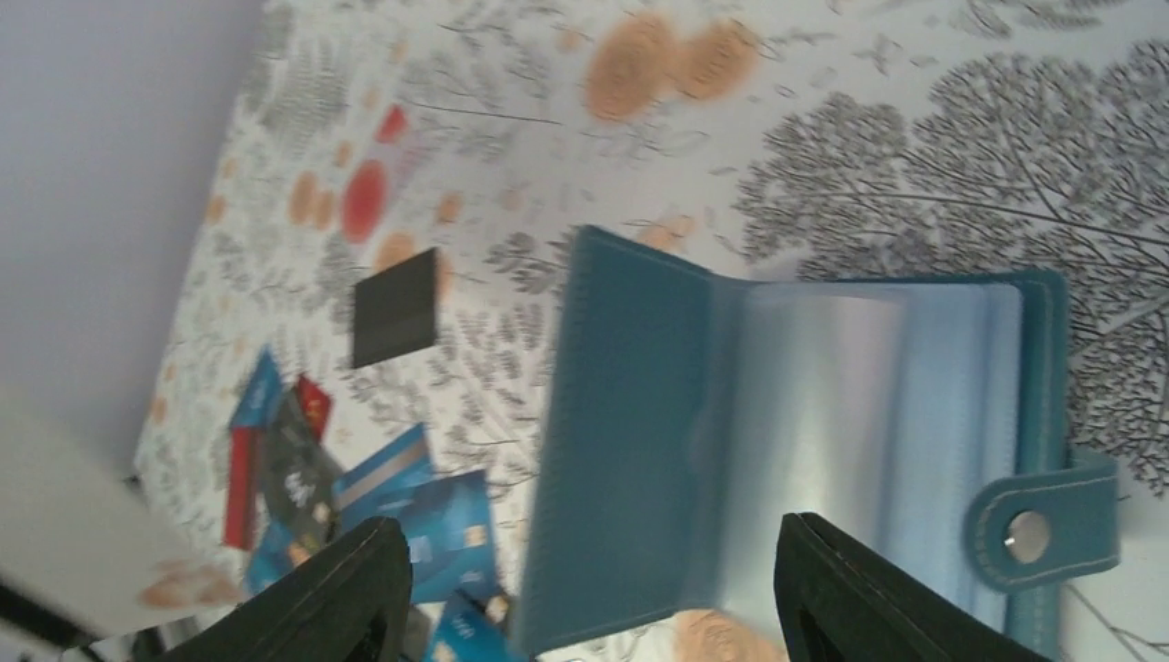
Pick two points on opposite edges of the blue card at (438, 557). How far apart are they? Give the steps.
Real size ≈ 5.3 cm
Opposite edges: (429, 483), (444, 599)
Size in pixels = √((444 − 429)² + (599 − 483)²) = 117 px
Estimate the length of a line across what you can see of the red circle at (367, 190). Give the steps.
Real size ≈ 5.3 cm
Opposite edges: (348, 239), (379, 161)
Size in pixels = √((379 − 348)² + (239 − 161)²) = 84 px
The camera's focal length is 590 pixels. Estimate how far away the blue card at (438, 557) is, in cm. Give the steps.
Depth = focal length × real size / size in pixels = 590 × 5.3 / 117 = 26.7 cm
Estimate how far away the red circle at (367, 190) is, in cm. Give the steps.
Depth = focal length × real size / size in pixels = 590 × 5.3 / 84 = 37.2 cm
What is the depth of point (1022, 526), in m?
0.110
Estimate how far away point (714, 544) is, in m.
0.175
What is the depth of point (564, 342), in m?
0.145
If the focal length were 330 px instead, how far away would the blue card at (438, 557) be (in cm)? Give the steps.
Depth = focal length × real size / size in pixels = 330 × 5.3 / 117 = 14.9 cm
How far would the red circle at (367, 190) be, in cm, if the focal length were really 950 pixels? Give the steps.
Depth = focal length × real size / size in pixels = 950 × 5.3 / 84 = 59.9 cm
